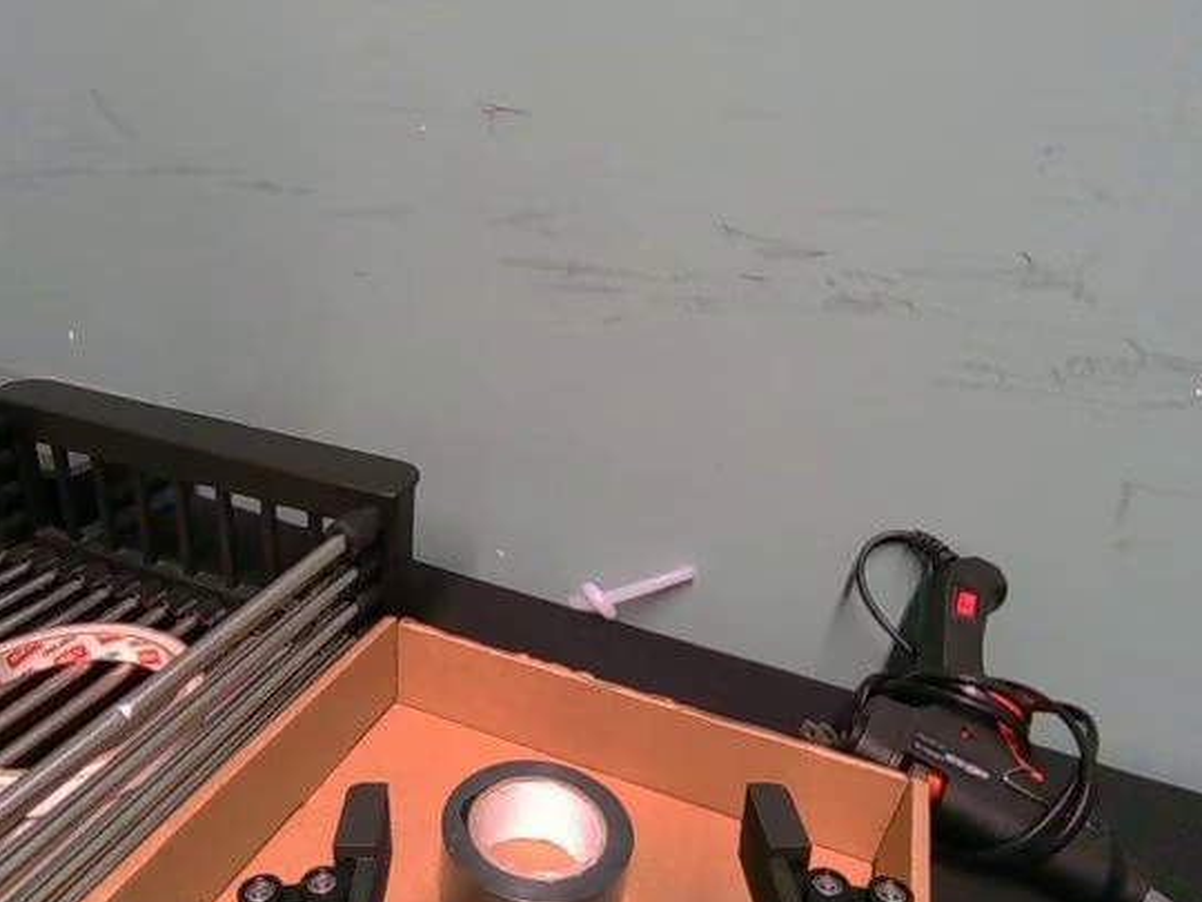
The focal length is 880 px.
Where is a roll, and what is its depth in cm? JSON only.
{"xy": [539, 840], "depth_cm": 30.0}
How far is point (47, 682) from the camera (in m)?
0.337
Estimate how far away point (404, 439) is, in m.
0.453
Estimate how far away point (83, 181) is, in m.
0.468
